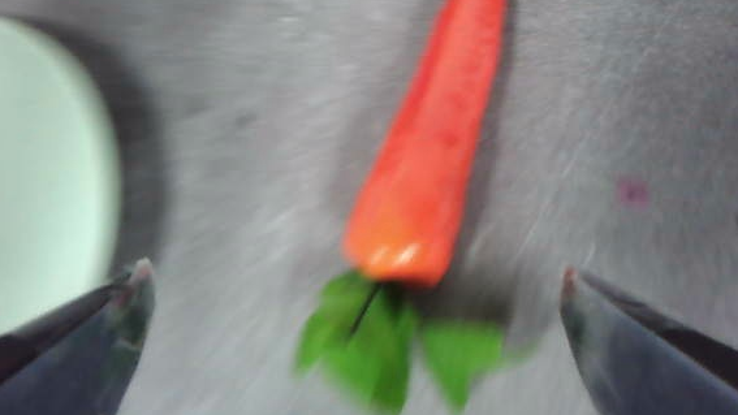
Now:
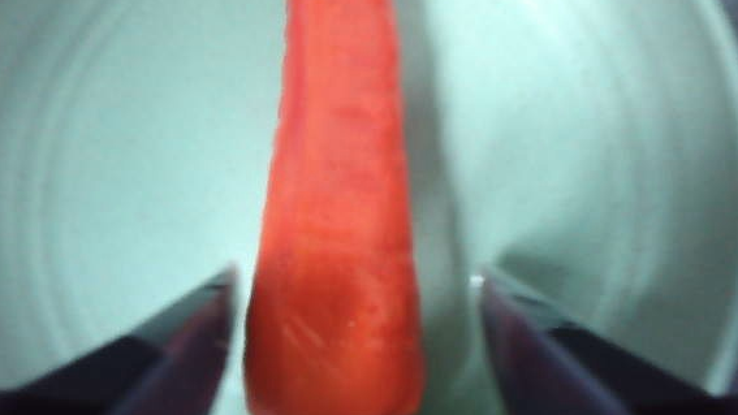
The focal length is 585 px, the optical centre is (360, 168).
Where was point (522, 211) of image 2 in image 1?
[45, 215]
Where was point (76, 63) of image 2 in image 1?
out of view
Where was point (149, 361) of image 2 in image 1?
on the gripper
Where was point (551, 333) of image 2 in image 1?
on the gripper
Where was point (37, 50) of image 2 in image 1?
out of view
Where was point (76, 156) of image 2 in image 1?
out of view
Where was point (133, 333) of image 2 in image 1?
on the gripper
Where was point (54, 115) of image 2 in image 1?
out of view
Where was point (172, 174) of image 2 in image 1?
out of view
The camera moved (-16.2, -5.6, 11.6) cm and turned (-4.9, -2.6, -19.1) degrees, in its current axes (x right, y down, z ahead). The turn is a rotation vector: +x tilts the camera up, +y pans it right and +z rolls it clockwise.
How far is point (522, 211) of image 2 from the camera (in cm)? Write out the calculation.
Match in image 1: (45, 215)
Lens distortion: small
Corrected for the turn = (45, 215) rotated by (4.9, 2.6, 19.1) degrees = (87, 66)
Shift in x = 87 - 522 = -435 px
Pixels from centre = 87 - 360 = -273 px
Depth = (focal length * move right - pixels from centre * move ahead) / shift = (585 * (-16.2) - (-273) * 11.6) / (-435) = (-9477 - (-3166.8)) / (-435) = -6310.2 / (-435) = 14.5 cm
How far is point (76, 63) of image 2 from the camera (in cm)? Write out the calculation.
Match in image 1: out of view, so can't triangulate
Depth by eye: about 17.2 cm
